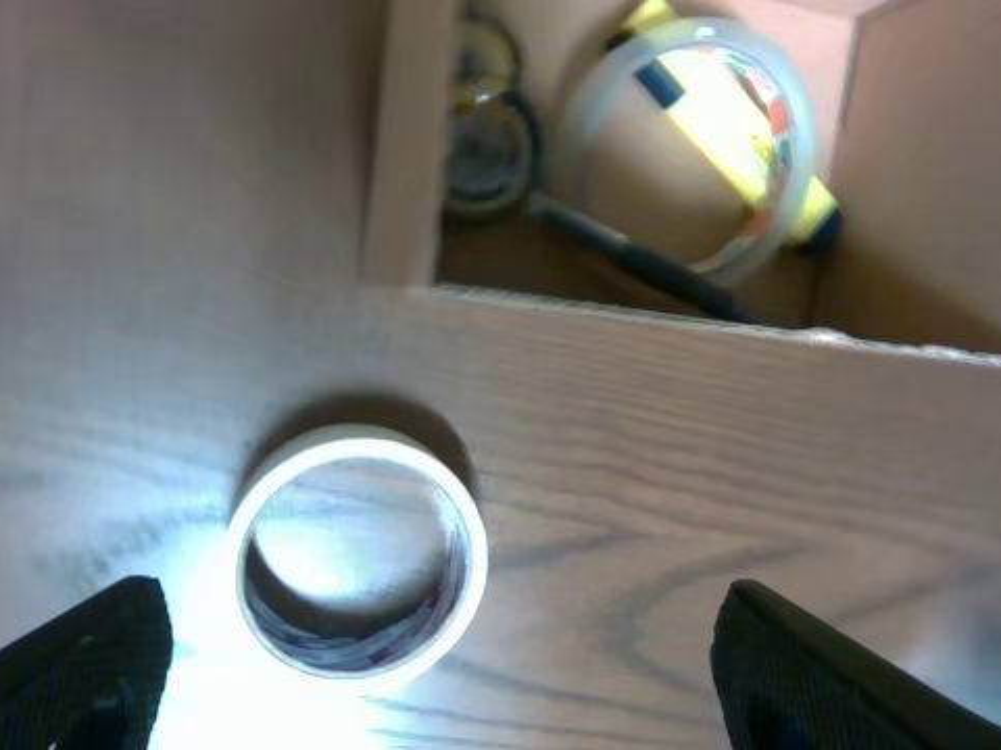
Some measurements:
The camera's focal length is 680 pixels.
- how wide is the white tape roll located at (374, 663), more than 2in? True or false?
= True.
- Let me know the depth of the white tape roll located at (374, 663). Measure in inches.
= 9.4
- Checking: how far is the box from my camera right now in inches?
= 8.9
